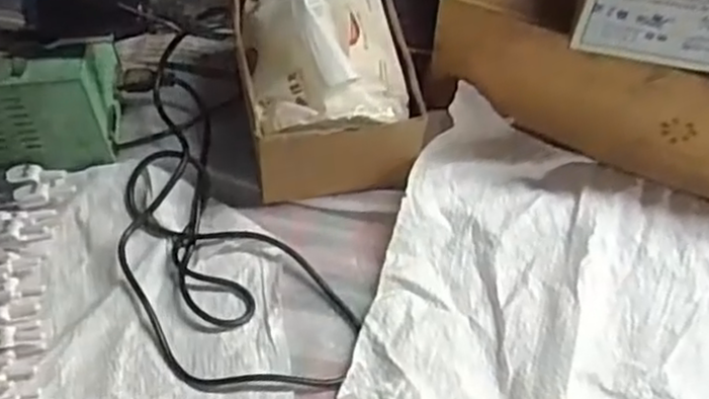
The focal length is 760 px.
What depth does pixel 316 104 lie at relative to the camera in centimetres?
49.0

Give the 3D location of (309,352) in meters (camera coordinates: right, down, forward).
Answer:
(-0.028, 0.097, 0.475)

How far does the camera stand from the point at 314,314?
490 millimetres

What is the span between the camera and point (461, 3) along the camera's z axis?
0.510 m

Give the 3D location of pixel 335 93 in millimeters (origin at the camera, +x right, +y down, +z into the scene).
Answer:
(-13, -67, 491)

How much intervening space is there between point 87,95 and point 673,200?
0.401 meters

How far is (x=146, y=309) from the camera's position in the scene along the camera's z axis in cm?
48.4

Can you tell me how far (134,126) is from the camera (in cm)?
57.1

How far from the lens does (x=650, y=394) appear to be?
457mm

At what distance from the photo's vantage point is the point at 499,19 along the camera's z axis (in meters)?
0.502

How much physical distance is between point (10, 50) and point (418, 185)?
0.279 meters

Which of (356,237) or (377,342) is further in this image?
(356,237)

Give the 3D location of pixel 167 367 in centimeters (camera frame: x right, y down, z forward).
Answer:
(-11.8, 10.5, 46.7)

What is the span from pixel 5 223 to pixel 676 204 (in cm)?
45.0

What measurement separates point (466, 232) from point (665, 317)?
0.132m

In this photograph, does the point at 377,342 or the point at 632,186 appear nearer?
the point at 377,342

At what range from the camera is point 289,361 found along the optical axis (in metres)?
0.471

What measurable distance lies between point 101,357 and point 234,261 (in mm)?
106

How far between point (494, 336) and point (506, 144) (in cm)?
14.2

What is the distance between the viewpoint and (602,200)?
20.44 inches
